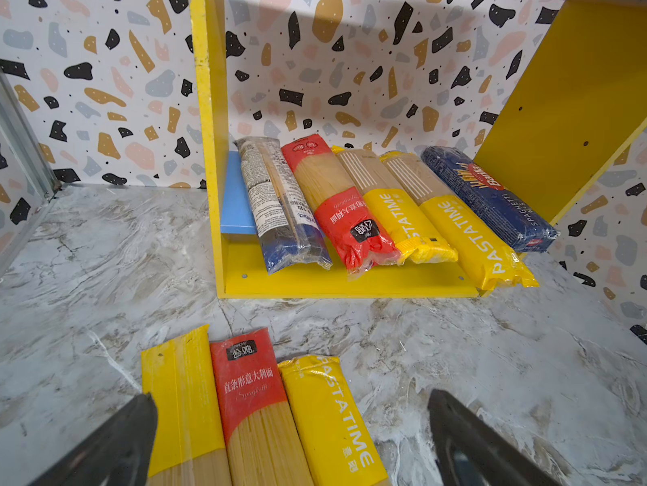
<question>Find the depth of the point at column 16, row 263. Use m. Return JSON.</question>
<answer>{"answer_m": 0.385}</answer>
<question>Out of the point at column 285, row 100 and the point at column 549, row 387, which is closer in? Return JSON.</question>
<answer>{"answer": "point at column 549, row 387"}</answer>
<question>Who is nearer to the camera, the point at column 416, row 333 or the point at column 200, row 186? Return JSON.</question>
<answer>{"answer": "point at column 416, row 333"}</answer>
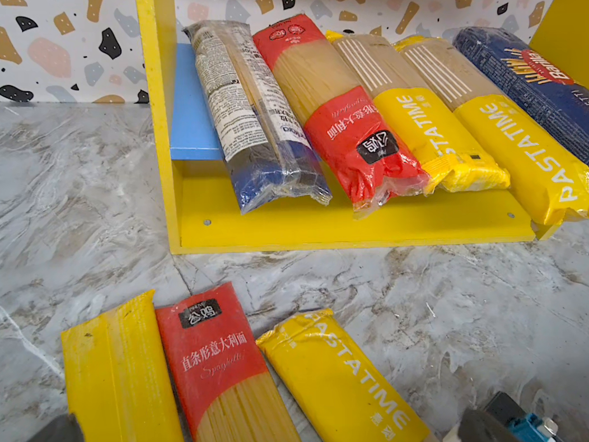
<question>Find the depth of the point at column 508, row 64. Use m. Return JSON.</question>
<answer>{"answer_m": 0.480}</answer>
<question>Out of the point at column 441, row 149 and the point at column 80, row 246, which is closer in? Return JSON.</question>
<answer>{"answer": "point at column 441, row 149"}</answer>
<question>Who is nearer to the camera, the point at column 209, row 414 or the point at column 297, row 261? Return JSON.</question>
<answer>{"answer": "point at column 209, row 414"}</answer>
